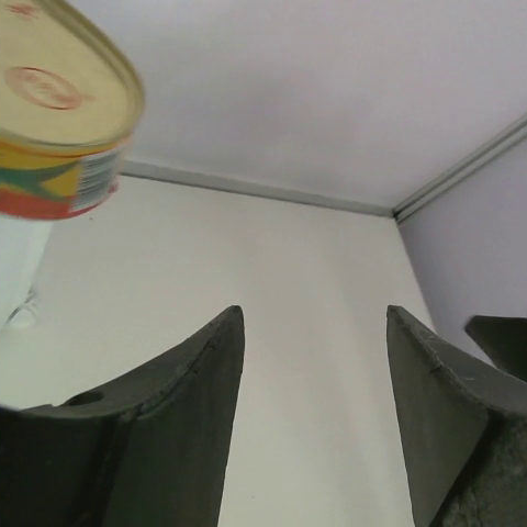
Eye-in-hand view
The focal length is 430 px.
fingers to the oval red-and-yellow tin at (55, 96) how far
11.1 cm.
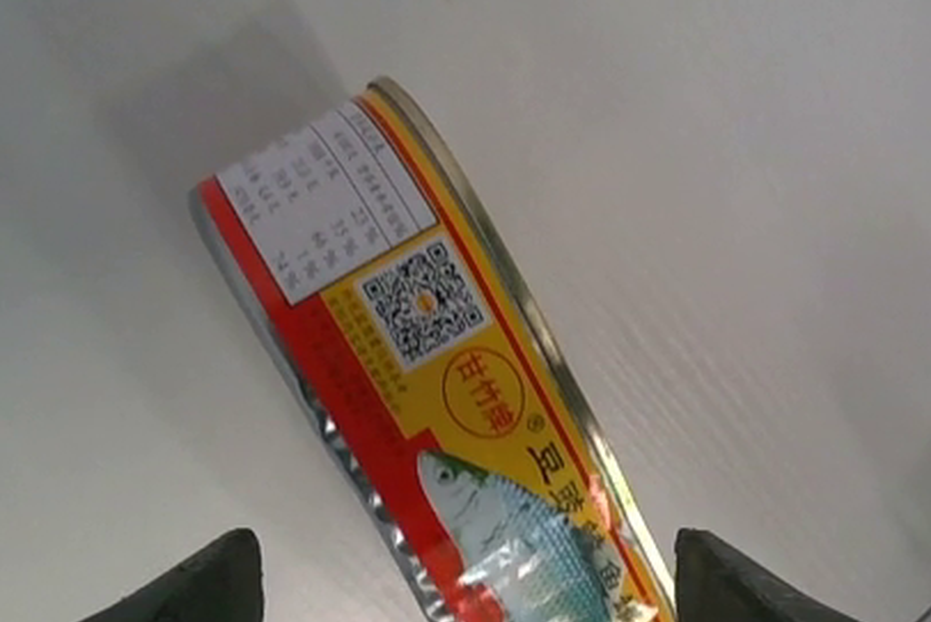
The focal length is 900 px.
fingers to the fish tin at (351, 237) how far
5.6 cm.
